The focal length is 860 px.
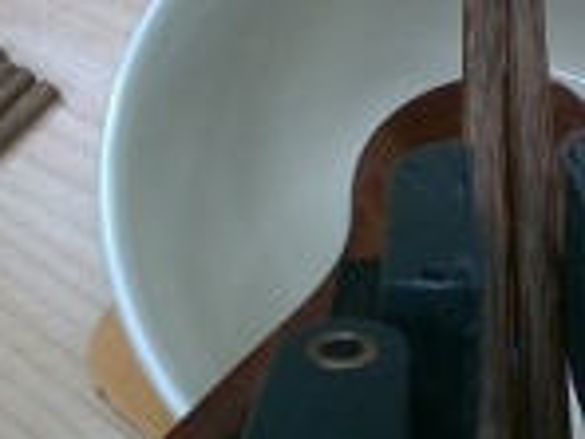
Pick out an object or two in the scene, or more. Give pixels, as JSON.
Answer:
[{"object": "brown spoon", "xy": [397, 136]}]

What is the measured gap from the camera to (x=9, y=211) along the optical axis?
20.7 centimetres

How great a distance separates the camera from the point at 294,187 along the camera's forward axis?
17.2 cm

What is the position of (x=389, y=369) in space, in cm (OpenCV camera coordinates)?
(0.8, 1.2, 6.8)

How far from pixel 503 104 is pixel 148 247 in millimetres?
55

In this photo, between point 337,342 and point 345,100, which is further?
point 345,100

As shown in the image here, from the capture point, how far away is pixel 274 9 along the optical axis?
0.152m

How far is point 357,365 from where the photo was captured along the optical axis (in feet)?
0.227

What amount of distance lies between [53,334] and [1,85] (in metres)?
0.063

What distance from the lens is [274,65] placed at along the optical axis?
0.517ft

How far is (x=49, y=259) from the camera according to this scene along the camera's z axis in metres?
0.201

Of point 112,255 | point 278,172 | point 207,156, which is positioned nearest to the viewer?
point 112,255

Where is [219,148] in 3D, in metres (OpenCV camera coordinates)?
(-0.012, -0.012, 0.150)

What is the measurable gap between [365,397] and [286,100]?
10.4 centimetres

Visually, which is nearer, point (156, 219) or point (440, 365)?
point (440, 365)

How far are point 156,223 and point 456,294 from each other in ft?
0.219

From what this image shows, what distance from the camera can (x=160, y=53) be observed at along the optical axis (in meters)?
0.135

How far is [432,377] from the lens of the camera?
0.076 meters
